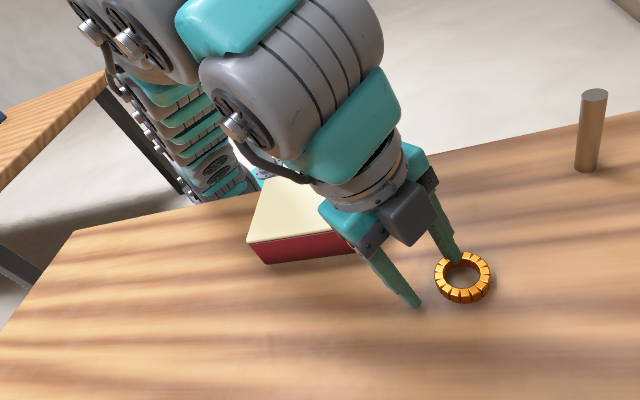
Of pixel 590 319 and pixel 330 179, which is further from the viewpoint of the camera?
pixel 590 319

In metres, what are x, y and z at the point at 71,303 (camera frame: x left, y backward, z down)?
(0.382, -0.570, 0.159)

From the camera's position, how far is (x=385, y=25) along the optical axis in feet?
8.98

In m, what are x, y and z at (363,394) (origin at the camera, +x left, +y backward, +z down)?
(-0.038, -0.322, 0.169)

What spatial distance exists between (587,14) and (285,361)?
233.2cm

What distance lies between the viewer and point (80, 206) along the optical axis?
8.386ft

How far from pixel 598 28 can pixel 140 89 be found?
86.11 inches

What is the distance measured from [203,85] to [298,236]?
0.25m

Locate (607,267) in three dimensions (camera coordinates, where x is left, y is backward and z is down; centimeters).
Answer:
(-24.8, -31.9, 5.8)

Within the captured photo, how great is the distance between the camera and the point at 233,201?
596 millimetres

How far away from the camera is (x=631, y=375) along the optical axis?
264 millimetres

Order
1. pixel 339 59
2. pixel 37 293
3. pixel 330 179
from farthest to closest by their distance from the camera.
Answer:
pixel 37 293 > pixel 330 179 > pixel 339 59

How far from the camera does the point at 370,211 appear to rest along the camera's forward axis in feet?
0.83

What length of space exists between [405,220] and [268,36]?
5.46 inches

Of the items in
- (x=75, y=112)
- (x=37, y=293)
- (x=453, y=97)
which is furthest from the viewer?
(x=453, y=97)

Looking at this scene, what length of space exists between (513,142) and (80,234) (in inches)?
29.76

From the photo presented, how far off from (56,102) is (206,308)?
63.97 inches

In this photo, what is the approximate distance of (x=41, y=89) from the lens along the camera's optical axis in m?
4.67

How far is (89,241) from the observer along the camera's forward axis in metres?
0.68

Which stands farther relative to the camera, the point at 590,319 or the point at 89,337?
the point at 89,337

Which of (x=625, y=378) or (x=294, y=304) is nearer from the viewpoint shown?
(x=625, y=378)

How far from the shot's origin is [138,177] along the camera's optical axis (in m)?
2.53

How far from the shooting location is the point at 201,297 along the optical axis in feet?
1.56
